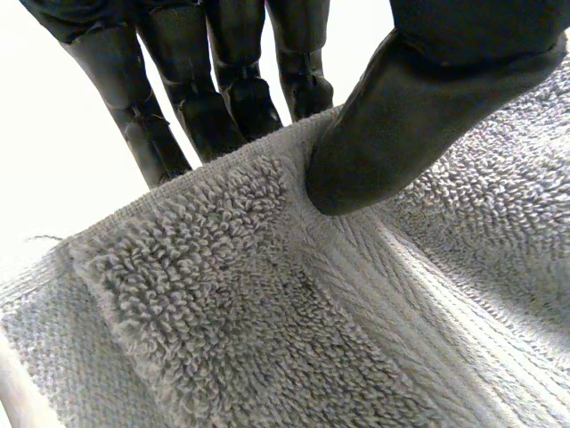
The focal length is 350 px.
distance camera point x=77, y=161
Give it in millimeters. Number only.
480
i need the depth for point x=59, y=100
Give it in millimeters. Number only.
485
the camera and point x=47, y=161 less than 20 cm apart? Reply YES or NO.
NO
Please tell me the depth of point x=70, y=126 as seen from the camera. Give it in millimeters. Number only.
484
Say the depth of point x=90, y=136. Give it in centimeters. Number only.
48.8
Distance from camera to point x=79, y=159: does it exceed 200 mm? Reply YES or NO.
YES
